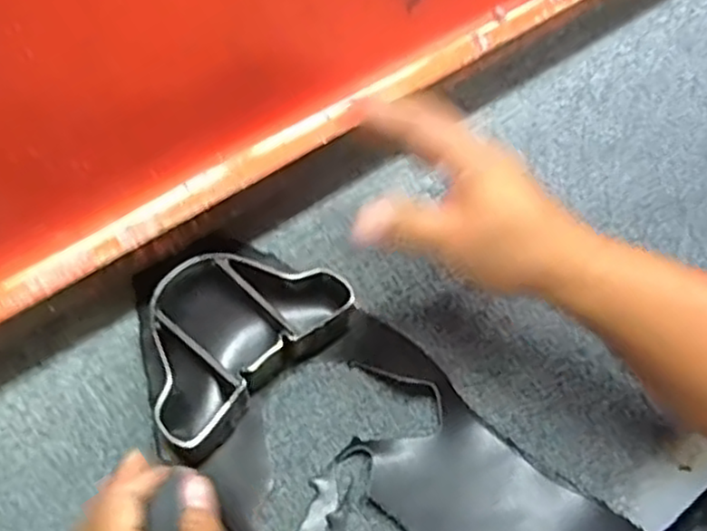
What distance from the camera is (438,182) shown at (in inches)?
14.61

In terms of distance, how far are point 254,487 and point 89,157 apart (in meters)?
0.195

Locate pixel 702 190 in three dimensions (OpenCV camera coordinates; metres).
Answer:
(0.253, -0.054, 0.519)

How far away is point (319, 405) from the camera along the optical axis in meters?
0.428

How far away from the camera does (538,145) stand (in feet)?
1.763

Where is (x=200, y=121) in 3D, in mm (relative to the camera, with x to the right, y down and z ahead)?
(-85, -80, 403)

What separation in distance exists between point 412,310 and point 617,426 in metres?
0.141

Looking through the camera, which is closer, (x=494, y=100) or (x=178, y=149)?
(x=178, y=149)

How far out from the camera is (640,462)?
0.414 metres

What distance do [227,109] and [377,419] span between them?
7.84 inches

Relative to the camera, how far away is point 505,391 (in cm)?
43.7

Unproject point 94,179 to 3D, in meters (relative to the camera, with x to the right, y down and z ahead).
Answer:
(-0.134, -0.044, 0.379)

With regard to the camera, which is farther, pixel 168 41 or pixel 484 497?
pixel 484 497

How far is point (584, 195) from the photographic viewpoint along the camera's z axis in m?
0.517

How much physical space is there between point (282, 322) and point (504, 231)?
13.8 cm

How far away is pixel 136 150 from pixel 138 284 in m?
0.104

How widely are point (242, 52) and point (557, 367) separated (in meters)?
0.263

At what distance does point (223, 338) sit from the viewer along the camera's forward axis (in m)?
0.432

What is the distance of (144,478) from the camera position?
13.08 inches

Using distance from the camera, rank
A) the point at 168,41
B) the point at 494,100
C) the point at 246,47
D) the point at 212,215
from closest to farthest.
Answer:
the point at 168,41 < the point at 246,47 < the point at 212,215 < the point at 494,100

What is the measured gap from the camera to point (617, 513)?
0.400 meters

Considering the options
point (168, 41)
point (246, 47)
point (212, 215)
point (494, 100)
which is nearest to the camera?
point (168, 41)
